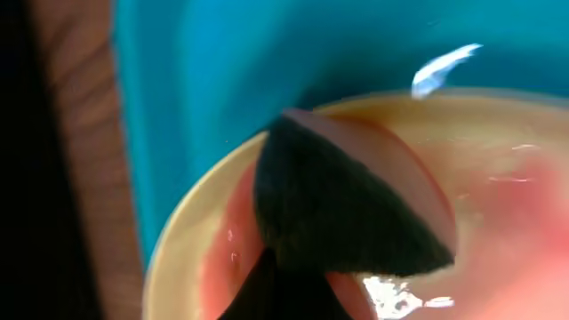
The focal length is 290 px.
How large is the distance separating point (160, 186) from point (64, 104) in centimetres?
6.5

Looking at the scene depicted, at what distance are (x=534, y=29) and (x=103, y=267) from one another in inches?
7.67

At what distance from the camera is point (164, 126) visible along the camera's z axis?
0.11m

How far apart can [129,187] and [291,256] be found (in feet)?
0.29

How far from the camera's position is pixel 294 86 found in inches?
3.89

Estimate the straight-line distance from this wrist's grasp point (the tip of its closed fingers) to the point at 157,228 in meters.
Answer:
0.05

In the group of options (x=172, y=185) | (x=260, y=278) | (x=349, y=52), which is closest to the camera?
(x=260, y=278)

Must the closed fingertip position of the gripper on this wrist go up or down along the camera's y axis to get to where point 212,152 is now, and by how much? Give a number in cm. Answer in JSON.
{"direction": "up", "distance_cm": 3.7}

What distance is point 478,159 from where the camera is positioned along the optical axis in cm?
8.4

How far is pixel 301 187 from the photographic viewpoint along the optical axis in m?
0.08

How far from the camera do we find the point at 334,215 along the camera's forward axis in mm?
78

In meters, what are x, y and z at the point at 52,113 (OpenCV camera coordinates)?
(-0.105, -0.022, 0.128)

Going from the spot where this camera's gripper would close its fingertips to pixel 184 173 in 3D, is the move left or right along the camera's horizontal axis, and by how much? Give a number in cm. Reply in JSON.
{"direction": "left", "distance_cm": 3.9}

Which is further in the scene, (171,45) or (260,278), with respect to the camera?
(171,45)

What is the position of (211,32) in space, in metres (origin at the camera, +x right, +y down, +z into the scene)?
(-0.026, -0.046, 0.102)

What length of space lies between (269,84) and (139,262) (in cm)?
10.6

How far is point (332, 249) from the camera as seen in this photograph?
0.08 metres

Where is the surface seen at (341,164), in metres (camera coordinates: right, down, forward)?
(0.015, 0.001, 0.078)

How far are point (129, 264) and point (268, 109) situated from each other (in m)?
0.10

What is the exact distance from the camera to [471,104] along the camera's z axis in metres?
0.08

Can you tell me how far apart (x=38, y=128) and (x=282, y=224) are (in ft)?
0.39

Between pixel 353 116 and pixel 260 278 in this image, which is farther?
pixel 353 116

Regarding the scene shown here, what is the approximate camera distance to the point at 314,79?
0.10m

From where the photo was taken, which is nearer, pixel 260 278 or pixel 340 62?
pixel 260 278

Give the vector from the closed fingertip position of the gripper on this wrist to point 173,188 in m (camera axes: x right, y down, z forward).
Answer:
(-0.043, -0.023, 0.018)

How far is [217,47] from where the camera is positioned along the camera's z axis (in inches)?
4.05

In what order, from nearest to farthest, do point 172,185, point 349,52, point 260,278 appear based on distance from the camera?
point 260,278
point 349,52
point 172,185
